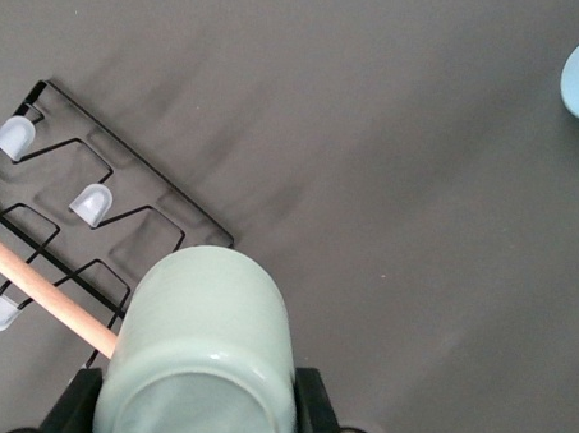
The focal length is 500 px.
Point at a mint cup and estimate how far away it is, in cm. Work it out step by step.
Position in the image: (196, 417)
Edges: (102, 387), (292, 387)
Span in the image = 292 − 102 = 190 px
Actual span ≈ 5.0 cm
Depth = focal length × actual span ÷ span in the image = 500 × 5.0 ÷ 190 = 13.2 cm
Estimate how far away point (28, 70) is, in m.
0.43
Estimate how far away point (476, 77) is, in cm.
43.6
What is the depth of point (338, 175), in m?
0.46
